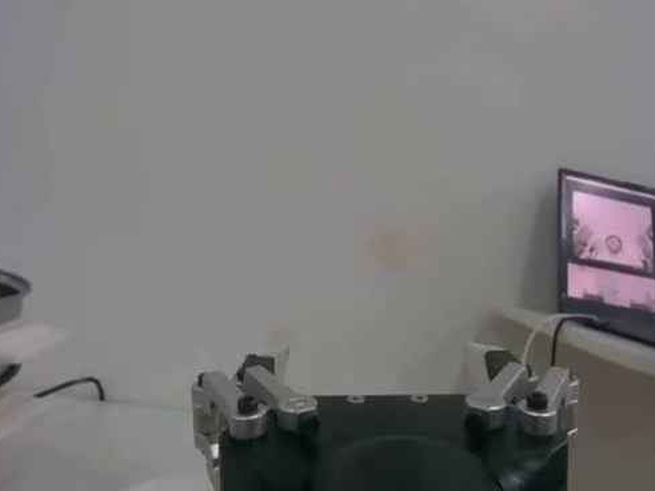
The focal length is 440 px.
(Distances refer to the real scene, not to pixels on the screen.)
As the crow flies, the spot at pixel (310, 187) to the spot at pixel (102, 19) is 41.5 cm.
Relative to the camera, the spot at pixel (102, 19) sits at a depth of 71.5 cm.
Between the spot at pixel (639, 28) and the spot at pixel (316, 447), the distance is 99.6 cm.
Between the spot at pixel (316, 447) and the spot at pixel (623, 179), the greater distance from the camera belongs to the spot at pixel (623, 179).
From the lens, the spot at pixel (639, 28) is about 78.9 cm away.
